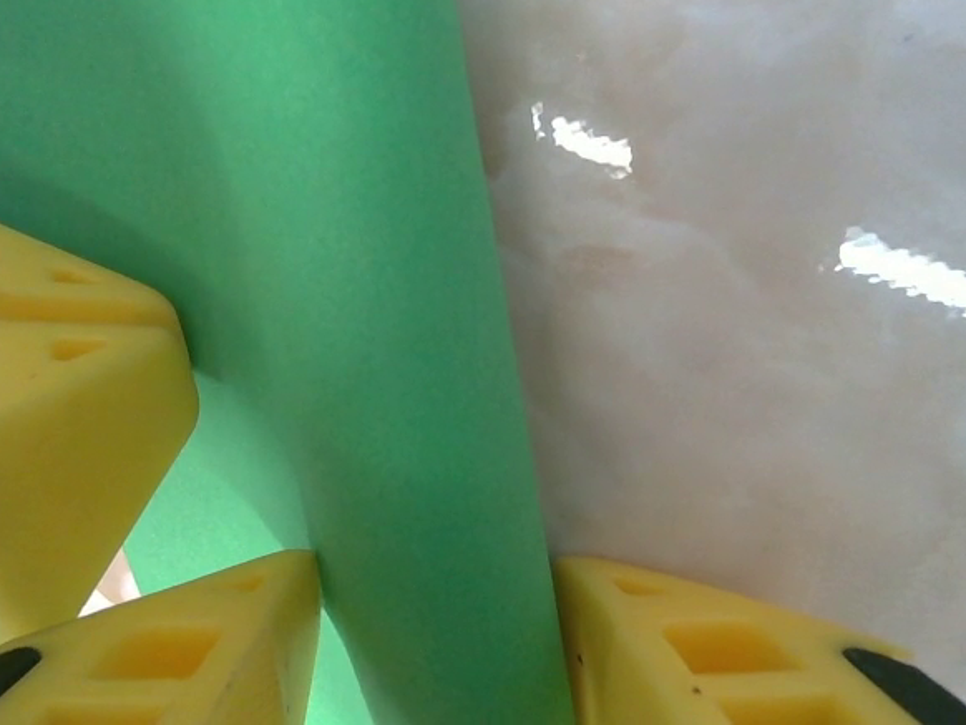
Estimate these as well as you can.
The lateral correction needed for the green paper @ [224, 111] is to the left.
